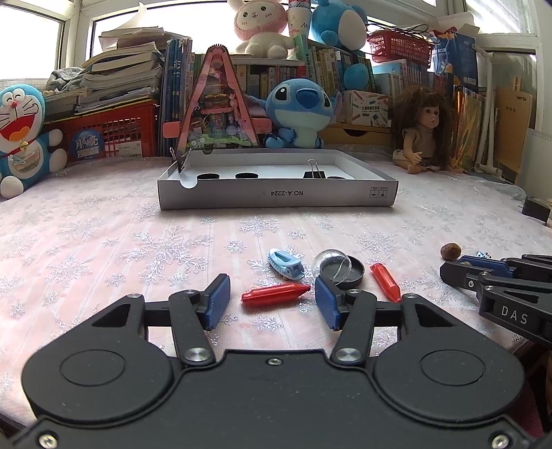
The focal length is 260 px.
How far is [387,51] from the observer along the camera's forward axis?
2.027ft

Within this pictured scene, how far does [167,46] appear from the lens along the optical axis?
1.534ft

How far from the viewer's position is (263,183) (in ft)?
0.935

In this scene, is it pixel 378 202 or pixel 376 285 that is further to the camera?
pixel 378 202

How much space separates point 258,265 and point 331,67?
0.649 metres

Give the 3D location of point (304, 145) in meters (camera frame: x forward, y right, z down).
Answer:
(0.516, 0.062, -0.149)

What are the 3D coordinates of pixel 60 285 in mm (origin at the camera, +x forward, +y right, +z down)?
(144, -168, 53)

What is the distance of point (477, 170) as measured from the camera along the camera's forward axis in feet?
2.162

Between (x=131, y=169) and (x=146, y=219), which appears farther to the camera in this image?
(x=131, y=169)

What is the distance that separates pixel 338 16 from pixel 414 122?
14.43 inches

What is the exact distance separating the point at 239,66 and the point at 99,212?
1.588 ft

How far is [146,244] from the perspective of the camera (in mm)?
214

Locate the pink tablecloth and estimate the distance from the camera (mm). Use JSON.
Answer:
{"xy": [103, 241], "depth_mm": 209}

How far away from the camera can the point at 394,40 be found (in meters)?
0.591

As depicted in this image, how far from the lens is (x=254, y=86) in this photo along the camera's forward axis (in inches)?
23.62

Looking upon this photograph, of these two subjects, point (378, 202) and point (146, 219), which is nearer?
point (146, 219)

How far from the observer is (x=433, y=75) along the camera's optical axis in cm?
63.9

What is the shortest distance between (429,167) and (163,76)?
69.1 cm
